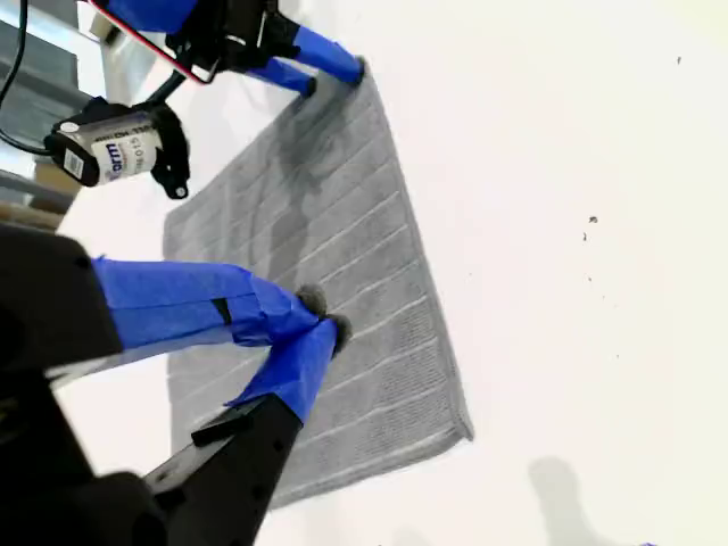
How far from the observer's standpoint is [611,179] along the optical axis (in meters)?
0.228

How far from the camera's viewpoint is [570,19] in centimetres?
25.3

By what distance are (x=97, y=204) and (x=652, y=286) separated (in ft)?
1.931

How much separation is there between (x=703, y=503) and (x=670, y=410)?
0.112 feet

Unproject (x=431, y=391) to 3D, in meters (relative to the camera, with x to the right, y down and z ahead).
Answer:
(0.033, 0.062, 0.267)

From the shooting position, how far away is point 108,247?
0.558 m

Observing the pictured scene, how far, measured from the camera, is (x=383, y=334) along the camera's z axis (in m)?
0.292

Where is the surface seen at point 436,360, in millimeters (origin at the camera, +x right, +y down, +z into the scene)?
(36, 46, 269)

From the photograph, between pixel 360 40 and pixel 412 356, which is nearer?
pixel 412 356

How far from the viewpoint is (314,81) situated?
37.2 cm

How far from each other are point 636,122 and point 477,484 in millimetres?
179

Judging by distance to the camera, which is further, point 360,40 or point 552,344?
point 360,40

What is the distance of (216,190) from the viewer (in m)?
0.434

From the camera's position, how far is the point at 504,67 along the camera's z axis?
274mm

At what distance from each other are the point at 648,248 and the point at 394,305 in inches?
5.16

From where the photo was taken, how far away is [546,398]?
0.231m

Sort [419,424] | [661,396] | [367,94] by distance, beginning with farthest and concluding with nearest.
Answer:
[367,94]
[419,424]
[661,396]

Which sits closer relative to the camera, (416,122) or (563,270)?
(563,270)

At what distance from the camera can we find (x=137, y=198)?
533 mm

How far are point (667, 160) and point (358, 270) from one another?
16.9 centimetres

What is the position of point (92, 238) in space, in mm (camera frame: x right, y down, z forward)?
(-316, -40, 593)

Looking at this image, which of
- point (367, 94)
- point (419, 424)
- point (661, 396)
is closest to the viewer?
point (661, 396)

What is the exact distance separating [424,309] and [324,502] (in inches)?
4.96
